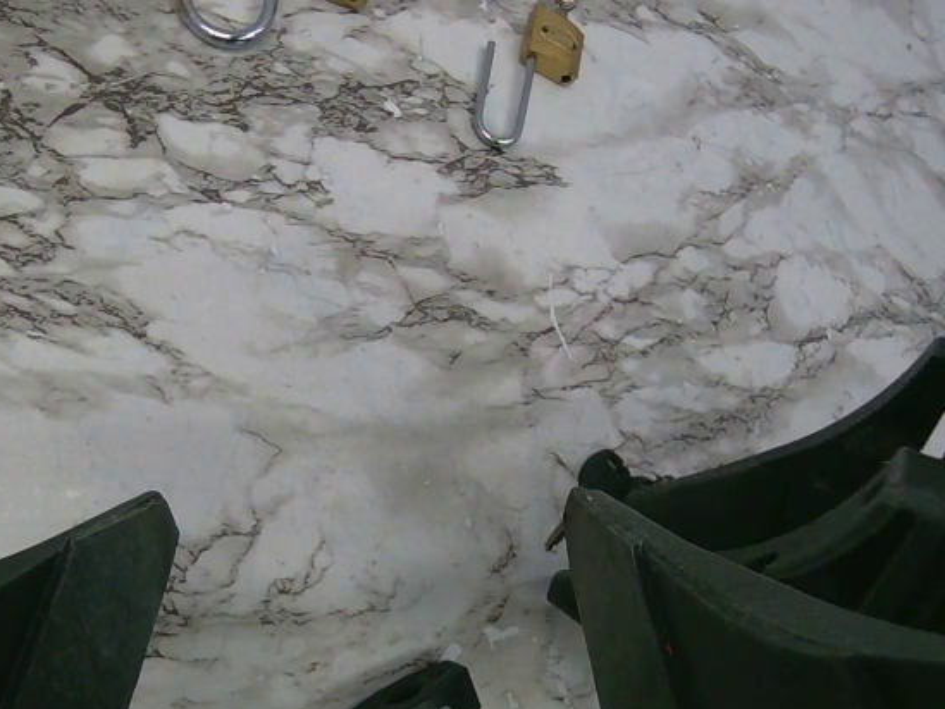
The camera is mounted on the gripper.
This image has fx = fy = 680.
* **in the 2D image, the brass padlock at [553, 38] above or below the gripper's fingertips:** above
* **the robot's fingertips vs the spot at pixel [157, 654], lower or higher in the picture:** higher
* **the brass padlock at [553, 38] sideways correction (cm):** right by 8
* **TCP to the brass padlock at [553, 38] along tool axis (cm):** 27
